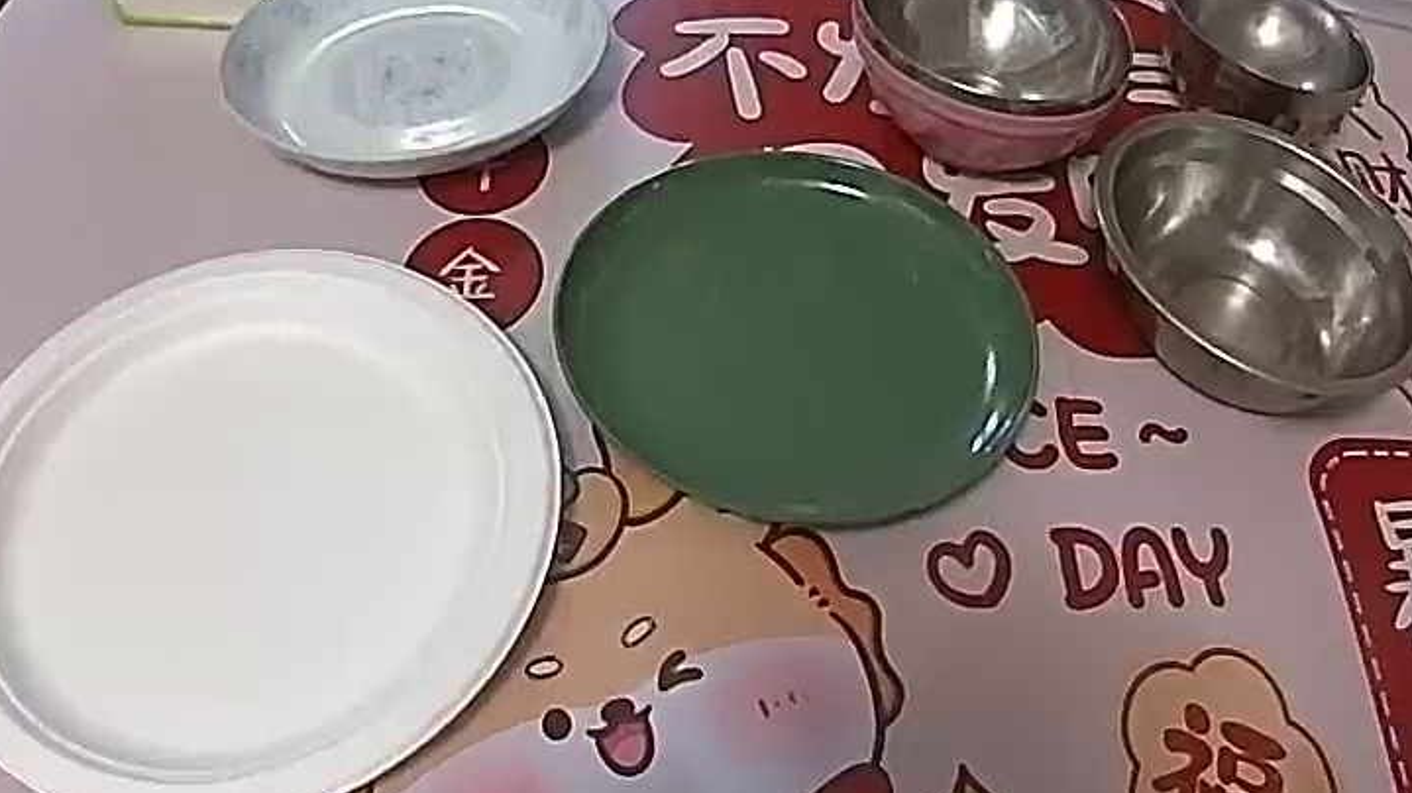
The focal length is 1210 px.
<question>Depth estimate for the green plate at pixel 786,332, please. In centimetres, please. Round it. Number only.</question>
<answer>44</answer>
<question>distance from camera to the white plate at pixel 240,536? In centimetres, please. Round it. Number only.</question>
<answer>41</answer>
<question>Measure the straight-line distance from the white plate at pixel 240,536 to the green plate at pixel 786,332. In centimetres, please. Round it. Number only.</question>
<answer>21</answer>
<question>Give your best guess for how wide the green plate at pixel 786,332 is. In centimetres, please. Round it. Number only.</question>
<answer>18</answer>
